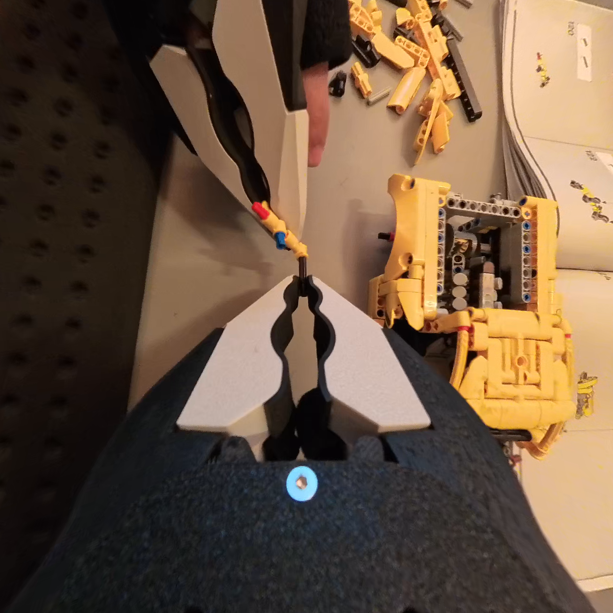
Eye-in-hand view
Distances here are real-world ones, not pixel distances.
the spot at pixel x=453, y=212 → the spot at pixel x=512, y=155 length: 4.4 in.
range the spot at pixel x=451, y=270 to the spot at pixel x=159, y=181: 8.4 in.
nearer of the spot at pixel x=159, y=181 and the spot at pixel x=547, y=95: The spot at pixel x=159, y=181.
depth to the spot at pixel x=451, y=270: 7.3 in.
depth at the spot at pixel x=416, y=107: 8.5 in.
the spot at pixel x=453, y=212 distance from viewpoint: 6.6 in.
